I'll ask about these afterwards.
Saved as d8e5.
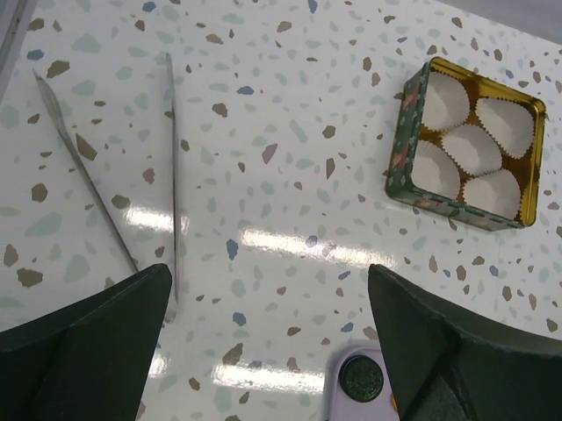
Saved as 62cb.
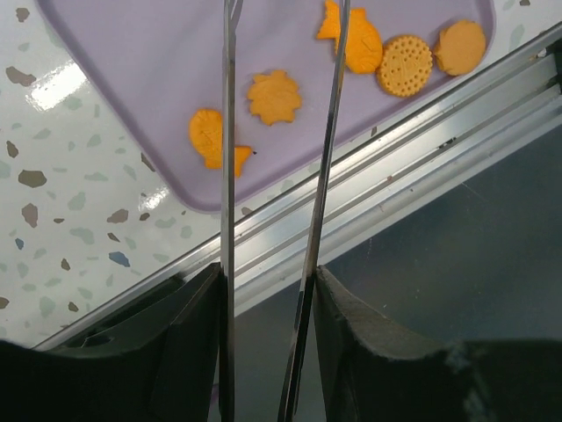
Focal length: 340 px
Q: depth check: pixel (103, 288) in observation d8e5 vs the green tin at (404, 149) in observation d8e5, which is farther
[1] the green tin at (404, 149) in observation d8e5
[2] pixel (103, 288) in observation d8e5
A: 1
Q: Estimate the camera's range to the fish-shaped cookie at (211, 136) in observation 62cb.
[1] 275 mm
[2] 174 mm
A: 1
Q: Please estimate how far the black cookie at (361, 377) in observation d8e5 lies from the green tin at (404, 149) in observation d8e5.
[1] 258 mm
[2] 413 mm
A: 1
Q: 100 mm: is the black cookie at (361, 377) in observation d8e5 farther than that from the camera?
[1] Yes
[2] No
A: 1
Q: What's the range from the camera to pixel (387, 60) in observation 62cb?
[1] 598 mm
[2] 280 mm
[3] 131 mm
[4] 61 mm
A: 2
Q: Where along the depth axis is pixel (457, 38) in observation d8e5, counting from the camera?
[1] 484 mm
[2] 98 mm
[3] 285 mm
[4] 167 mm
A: 1
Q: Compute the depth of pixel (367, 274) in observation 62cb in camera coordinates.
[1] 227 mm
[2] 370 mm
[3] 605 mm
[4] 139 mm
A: 2
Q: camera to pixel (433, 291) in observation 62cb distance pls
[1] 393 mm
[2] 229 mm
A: 1
